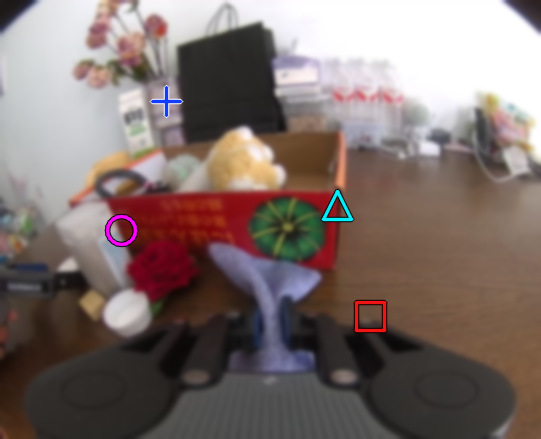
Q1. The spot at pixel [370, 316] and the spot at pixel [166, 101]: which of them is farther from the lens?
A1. the spot at pixel [166, 101]

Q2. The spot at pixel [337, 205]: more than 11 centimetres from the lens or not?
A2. yes

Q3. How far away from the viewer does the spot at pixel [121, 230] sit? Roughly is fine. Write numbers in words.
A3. twenty-four centimetres

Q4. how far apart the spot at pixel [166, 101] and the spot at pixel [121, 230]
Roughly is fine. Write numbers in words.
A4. fifty-one centimetres

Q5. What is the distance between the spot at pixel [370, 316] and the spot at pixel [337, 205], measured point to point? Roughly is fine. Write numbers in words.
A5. eight centimetres

